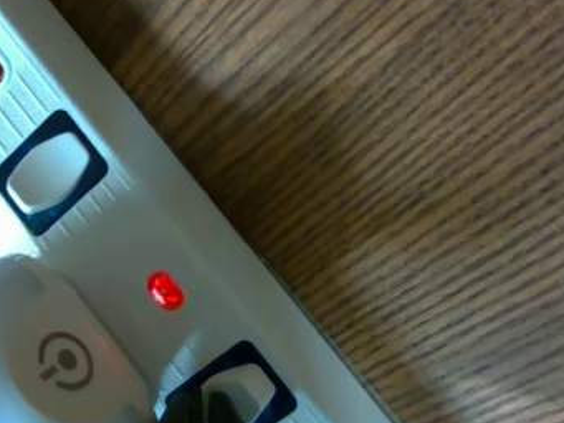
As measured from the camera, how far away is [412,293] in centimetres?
10.2

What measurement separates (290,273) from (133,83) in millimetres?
51

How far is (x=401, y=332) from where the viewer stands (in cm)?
10.5

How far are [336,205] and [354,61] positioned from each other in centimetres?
2.6

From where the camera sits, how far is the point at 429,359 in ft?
0.344

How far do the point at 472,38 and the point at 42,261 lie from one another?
0.083 metres

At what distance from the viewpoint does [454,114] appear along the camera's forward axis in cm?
9.1

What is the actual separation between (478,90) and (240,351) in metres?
0.058

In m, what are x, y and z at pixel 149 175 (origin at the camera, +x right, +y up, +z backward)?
(-0.025, 0.007, -0.097)

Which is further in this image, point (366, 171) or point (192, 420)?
point (366, 171)

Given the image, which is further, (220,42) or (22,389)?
(220,42)

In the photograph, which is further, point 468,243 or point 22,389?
point 468,243

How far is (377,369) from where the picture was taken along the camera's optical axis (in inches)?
4.30

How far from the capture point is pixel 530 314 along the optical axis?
0.097 m

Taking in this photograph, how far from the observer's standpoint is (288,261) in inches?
4.29

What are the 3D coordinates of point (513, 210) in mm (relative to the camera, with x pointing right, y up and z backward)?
(37, 0, -93)

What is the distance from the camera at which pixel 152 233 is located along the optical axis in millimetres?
94

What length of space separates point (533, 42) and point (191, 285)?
0.216 ft

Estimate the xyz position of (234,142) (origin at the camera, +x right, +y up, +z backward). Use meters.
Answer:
(-0.010, 0.013, -0.105)

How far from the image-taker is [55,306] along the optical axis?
0.082 m

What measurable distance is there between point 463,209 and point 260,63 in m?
0.044
